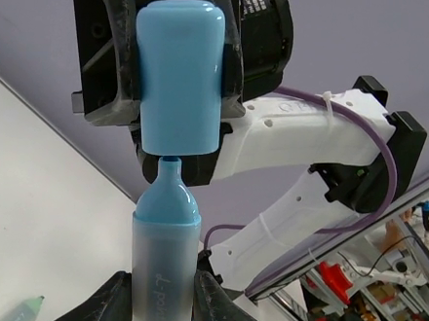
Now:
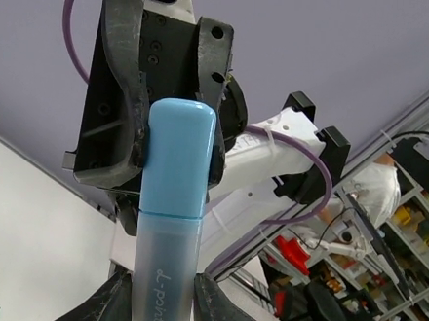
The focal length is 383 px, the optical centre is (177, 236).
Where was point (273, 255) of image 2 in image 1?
[314, 280]
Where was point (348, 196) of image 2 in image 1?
[407, 225]
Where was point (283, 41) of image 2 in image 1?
[357, 54]
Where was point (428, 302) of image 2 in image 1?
out of view
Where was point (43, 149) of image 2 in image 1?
[98, 146]
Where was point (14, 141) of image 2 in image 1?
[70, 135]
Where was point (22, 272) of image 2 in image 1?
[68, 265]
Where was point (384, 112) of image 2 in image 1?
out of view
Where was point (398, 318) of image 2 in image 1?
out of view
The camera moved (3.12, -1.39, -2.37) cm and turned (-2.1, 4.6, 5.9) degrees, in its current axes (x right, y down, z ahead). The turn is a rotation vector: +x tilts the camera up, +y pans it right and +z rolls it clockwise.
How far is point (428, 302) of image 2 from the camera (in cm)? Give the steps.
Same point in image 1: out of view, so can't triangulate
Depth by eye ≈ 441.9 cm
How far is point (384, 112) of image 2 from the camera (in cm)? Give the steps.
Same point in image 1: out of view, so can't triangulate
Depth by eye ≈ 77.2 cm
